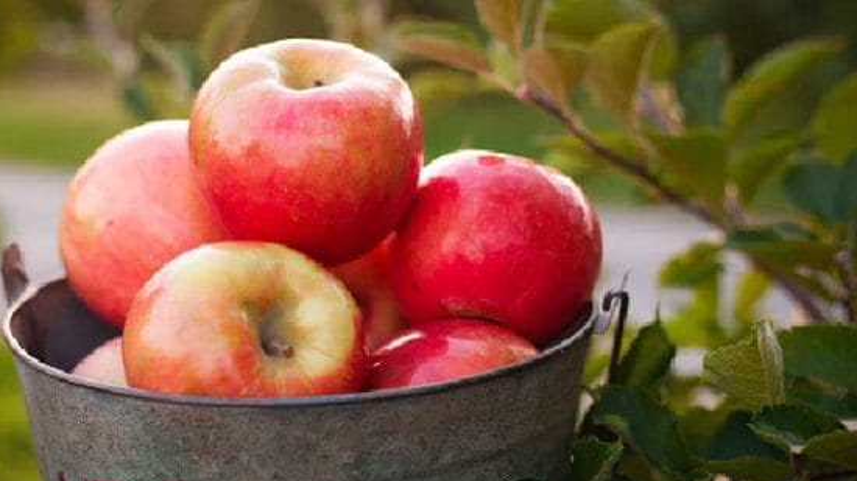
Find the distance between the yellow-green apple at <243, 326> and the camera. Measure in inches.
23.4 inches

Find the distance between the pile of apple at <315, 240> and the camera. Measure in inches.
25.2 inches

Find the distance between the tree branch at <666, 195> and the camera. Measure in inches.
29.5 inches

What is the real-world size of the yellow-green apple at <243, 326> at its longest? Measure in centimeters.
7.8 centimeters

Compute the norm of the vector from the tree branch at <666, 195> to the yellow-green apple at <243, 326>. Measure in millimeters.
230 millimeters

